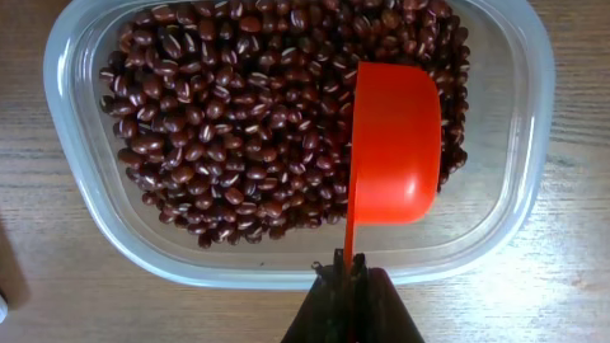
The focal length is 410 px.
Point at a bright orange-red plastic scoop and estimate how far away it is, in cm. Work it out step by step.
Pixel: (395, 122)
Opposite edges: (351, 164), (438, 170)
Span in the image = sqrt((438 - 351)^2 + (170 - 164)^2) = 87 px
Actual span: about 2.8 cm
Distance = focal length * actual span / span in the image = 410 * 2.8 / 87 = 13.2 cm
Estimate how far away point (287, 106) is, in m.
0.155
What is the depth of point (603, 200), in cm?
23.3
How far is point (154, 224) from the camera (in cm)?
16.3
